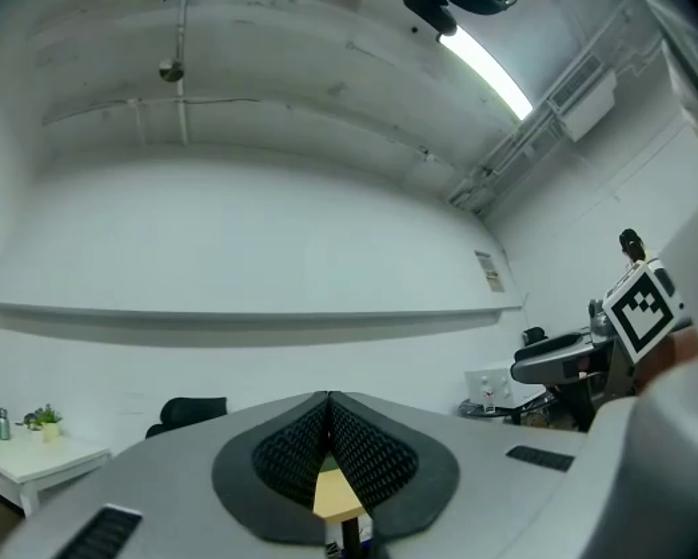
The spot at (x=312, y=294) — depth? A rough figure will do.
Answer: 114 centimetres
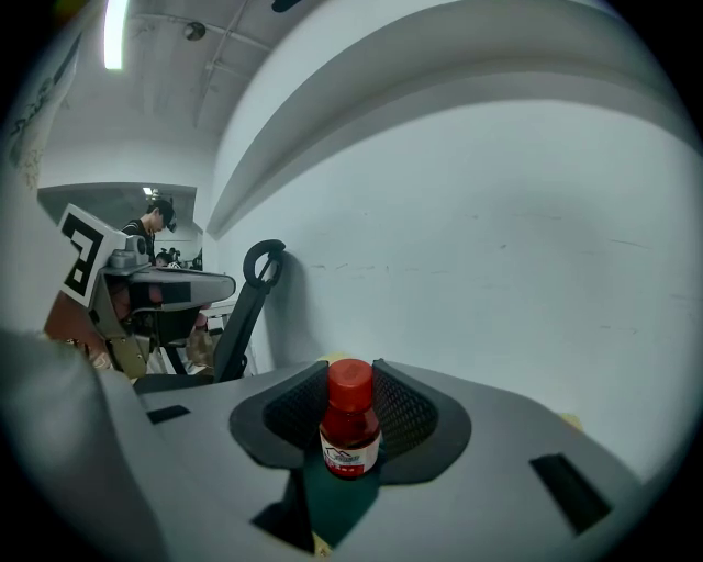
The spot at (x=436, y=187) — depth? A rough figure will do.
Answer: 27 centimetres
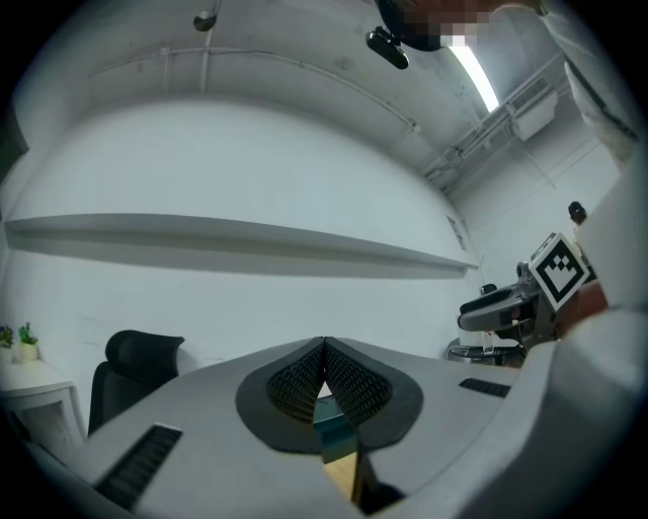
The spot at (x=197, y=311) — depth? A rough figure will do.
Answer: 47 centimetres
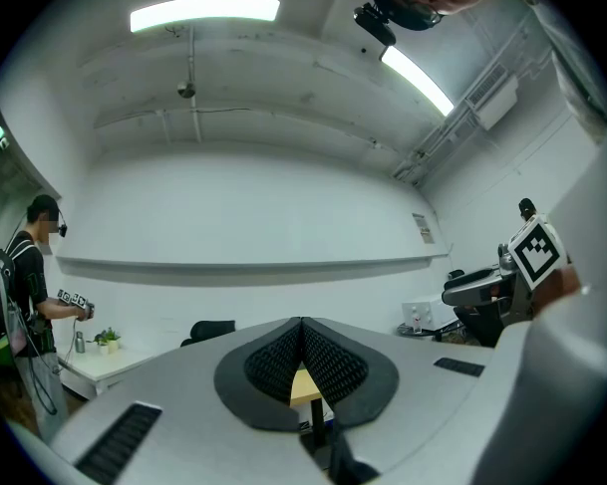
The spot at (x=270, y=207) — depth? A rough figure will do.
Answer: 137 centimetres
